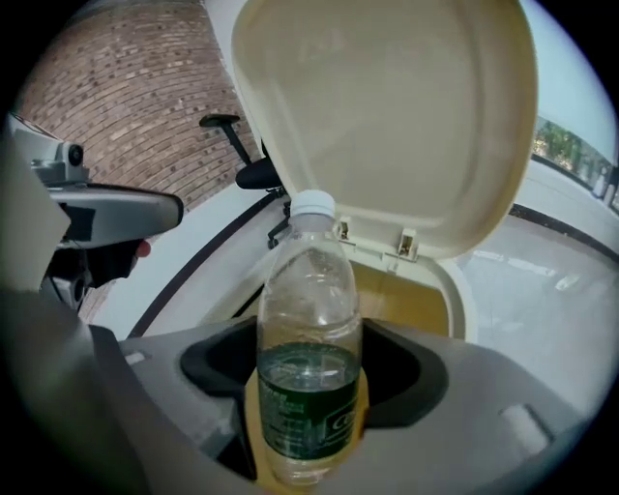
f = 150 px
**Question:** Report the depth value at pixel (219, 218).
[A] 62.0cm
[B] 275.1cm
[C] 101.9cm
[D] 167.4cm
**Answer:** [C]

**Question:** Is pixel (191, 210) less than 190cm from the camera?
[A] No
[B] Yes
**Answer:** [B]

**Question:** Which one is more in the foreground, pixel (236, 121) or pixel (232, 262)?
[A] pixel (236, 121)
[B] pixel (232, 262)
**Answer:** [A]

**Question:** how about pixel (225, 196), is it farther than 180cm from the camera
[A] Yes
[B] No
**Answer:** [B]

